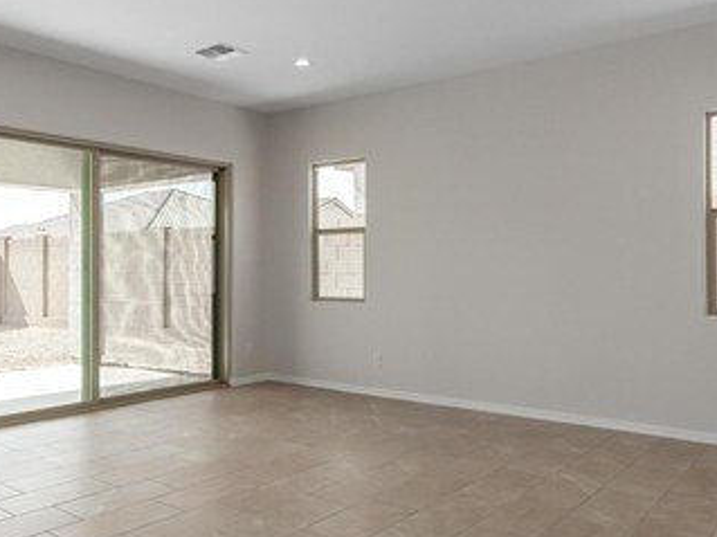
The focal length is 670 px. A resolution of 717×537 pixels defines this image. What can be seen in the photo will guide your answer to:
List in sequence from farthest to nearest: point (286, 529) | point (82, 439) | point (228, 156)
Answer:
1. point (228, 156)
2. point (82, 439)
3. point (286, 529)

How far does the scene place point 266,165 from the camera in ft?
23.5

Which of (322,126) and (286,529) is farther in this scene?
(322,126)

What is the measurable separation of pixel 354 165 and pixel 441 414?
254cm

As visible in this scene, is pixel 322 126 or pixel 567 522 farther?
pixel 322 126

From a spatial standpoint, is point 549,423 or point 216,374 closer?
point 549,423

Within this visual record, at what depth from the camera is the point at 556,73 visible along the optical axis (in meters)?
5.42

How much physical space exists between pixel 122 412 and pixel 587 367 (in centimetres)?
373

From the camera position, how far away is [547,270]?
215 inches

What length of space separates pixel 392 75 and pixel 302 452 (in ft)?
10.8

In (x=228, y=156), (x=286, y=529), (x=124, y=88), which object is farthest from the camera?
(x=228, y=156)

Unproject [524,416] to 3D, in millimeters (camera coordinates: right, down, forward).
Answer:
(1297, 1181, 5513)

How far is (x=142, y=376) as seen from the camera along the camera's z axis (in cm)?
608

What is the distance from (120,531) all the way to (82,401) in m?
2.89

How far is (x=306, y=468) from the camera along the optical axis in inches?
157

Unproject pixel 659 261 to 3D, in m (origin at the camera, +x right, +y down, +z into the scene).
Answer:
(2.10, -0.05, 4.99)

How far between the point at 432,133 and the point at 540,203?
1.17 metres

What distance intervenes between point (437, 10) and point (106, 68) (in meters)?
2.78

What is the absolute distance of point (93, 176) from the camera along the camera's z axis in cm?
556

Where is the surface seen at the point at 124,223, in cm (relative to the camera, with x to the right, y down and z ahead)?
(-212, -41, 586)

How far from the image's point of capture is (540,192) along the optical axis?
5.49m

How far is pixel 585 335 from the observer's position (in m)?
5.29

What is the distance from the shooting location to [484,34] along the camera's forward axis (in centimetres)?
490
